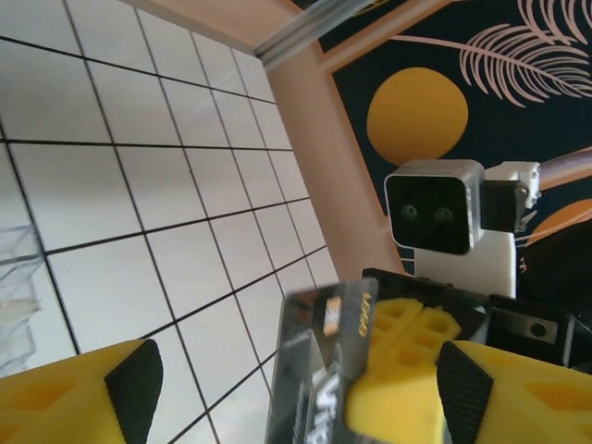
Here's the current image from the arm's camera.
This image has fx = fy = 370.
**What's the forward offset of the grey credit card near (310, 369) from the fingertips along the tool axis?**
That'd be 0.9 cm.

